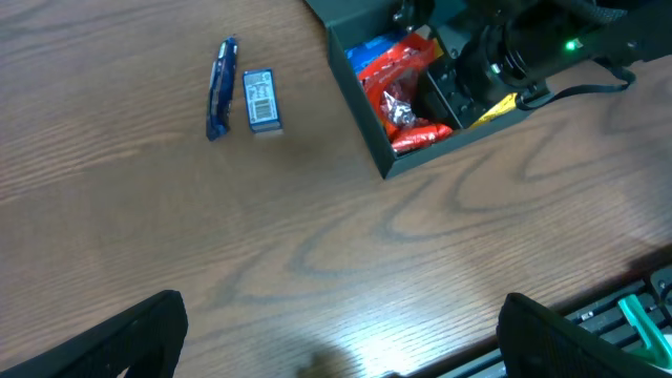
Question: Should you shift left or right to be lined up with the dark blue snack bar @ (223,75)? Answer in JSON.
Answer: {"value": "left"}

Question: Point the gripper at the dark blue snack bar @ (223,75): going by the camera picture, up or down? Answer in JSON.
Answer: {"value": "up"}

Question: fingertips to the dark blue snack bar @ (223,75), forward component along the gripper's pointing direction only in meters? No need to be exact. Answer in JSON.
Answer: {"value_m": 0.39}

